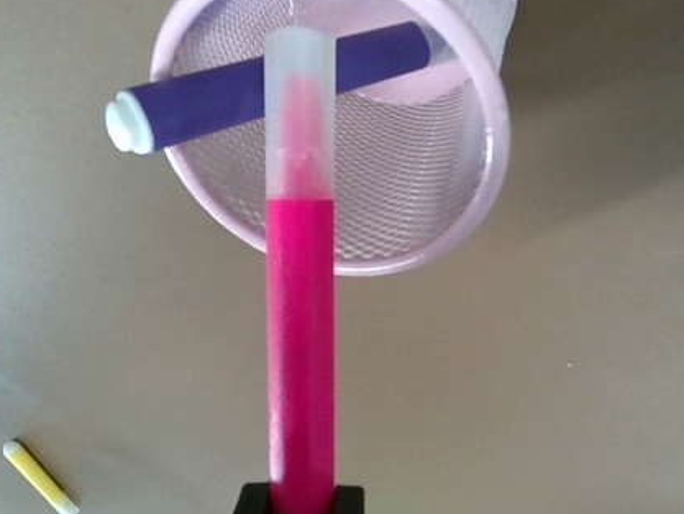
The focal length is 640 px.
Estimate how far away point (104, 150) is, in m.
0.303
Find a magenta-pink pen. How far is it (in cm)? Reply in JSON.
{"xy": [299, 53], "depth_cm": 12.3}
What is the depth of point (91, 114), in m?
0.290
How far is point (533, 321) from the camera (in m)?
0.315
